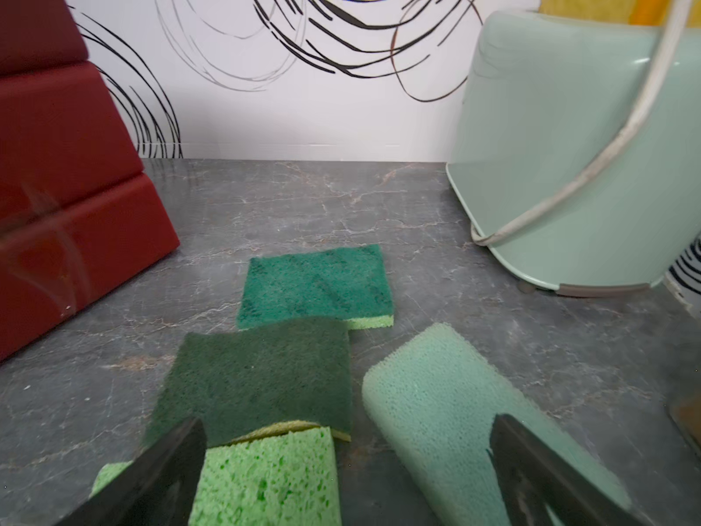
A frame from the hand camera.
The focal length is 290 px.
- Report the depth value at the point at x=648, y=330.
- The depth is 0.223 metres.
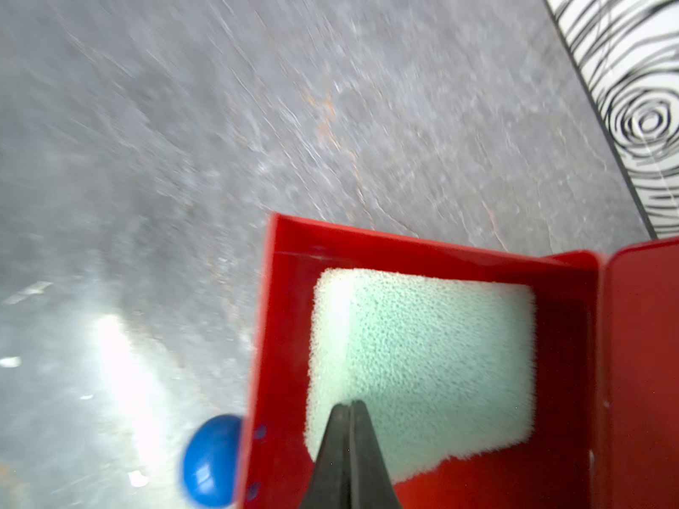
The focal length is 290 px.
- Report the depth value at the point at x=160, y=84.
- The depth is 0.243 metres.
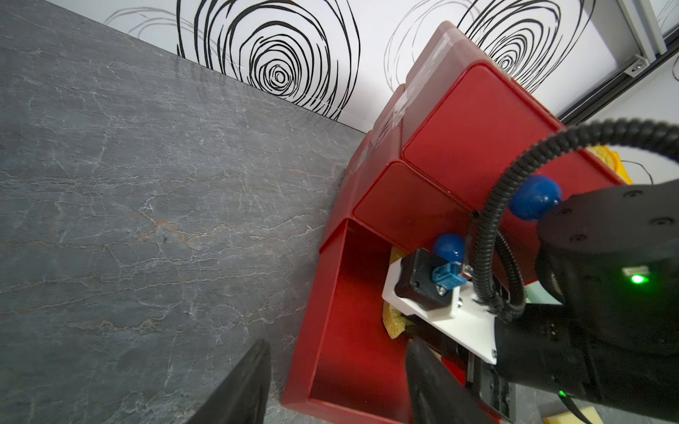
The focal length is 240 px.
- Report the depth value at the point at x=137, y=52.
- The depth is 0.324 metres.
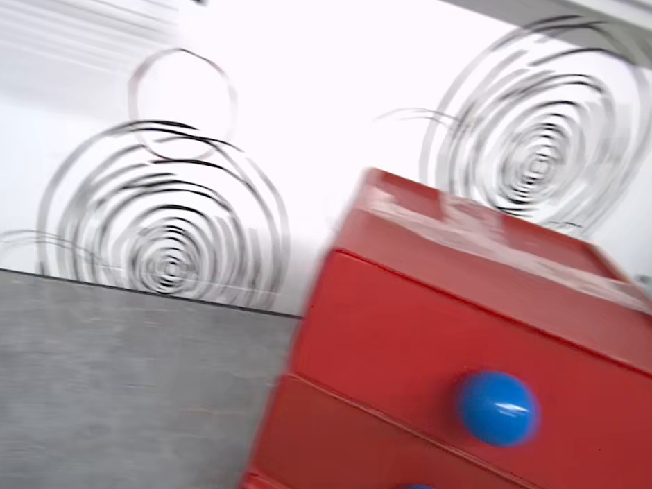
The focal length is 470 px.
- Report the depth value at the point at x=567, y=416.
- The depth is 0.236 metres.
